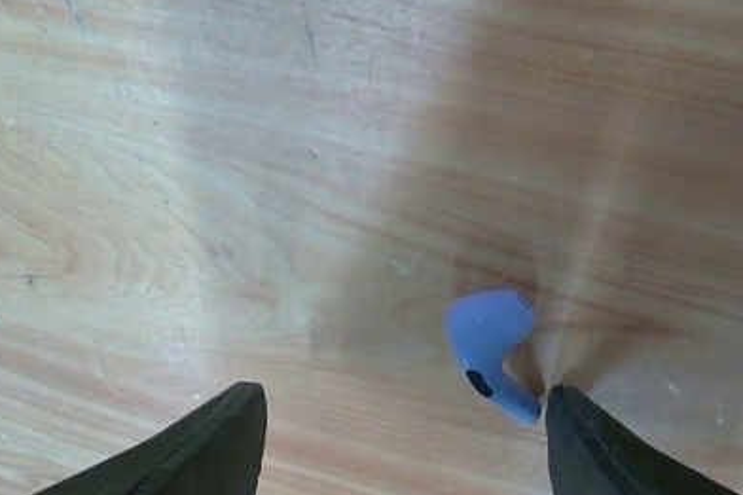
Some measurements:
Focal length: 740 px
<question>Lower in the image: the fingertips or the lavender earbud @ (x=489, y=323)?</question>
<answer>the fingertips</answer>
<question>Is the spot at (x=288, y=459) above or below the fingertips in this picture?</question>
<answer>below</answer>
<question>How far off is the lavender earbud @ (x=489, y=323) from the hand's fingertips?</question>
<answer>25 mm</answer>
